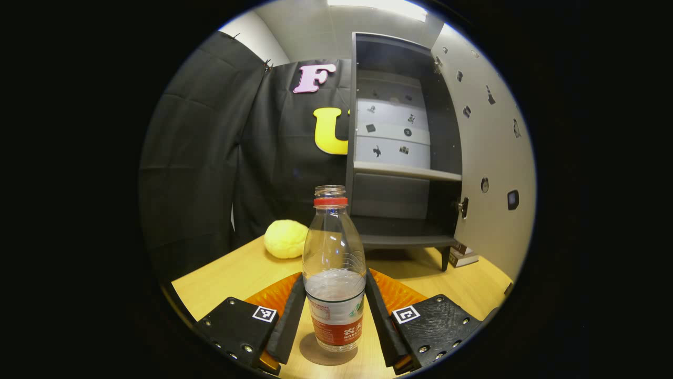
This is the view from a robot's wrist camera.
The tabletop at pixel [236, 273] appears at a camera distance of 14 inches.
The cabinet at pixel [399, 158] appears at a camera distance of 26 inches.
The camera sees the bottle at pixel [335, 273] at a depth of 5 inches.
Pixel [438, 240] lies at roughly 15 inches from the camera.
